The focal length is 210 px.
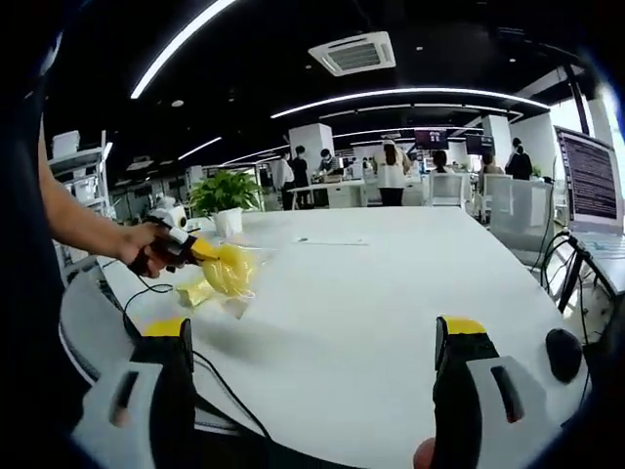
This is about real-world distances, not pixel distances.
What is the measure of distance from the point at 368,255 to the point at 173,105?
13.277ft

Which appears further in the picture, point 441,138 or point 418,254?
point 441,138

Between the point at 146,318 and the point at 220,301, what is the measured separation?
192mm

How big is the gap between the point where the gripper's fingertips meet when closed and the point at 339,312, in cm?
23.0

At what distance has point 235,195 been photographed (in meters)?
0.923

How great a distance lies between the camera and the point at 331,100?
3470mm

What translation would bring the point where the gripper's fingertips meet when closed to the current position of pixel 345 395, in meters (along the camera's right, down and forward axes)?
(0.023, 0.126, 0.046)

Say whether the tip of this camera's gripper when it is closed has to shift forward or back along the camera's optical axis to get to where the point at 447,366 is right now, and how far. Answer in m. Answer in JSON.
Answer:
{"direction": "back", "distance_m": 0.071}

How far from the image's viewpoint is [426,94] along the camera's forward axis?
3.172 m

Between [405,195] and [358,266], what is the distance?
2775 mm

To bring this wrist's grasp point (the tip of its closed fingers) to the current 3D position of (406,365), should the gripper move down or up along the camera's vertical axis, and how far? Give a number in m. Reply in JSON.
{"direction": "down", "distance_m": 0.112}

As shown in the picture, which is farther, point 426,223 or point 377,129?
point 377,129

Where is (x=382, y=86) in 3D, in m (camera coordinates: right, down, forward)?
(1.278, -2.712, 3.006)

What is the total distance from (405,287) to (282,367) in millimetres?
281

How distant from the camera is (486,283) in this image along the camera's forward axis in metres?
0.309

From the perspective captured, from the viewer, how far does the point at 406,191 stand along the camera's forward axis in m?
2.884

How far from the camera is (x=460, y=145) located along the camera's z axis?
4703mm

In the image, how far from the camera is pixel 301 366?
22.5cm

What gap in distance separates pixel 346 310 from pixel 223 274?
21.4cm

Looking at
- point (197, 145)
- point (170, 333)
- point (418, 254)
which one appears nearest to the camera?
point (170, 333)

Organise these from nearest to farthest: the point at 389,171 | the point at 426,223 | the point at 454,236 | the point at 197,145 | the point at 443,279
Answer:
the point at 443,279, the point at 454,236, the point at 426,223, the point at 389,171, the point at 197,145

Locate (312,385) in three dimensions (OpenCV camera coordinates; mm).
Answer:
(-2, 181, 193)

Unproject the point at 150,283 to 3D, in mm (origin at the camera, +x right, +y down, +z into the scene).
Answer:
(-520, 168, 489)

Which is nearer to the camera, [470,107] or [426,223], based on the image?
[426,223]

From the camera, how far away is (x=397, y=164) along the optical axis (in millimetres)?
2422

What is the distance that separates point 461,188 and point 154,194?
697.1 cm

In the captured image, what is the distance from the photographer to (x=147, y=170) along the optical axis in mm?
4440
